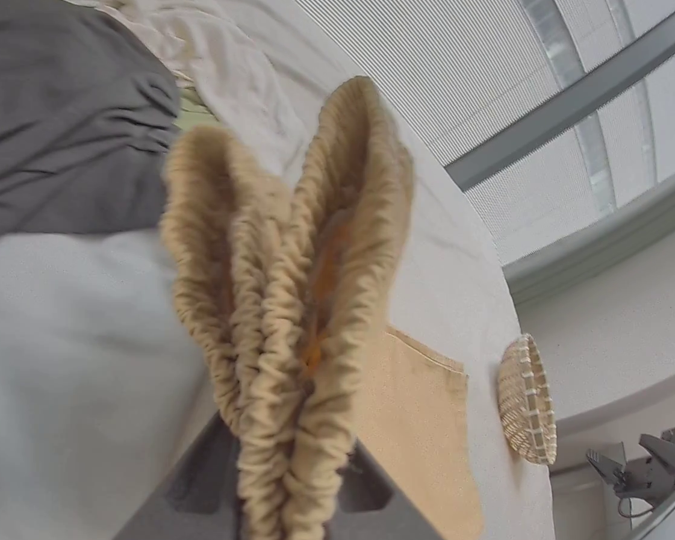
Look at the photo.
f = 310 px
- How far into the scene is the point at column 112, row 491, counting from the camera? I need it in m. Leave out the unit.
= 0.098
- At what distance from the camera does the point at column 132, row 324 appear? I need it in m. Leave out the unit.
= 0.127
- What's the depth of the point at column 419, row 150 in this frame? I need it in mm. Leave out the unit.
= 984
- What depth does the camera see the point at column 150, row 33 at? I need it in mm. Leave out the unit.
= 169
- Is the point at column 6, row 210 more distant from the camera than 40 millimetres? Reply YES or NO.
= YES
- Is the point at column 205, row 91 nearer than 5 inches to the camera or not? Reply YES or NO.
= NO
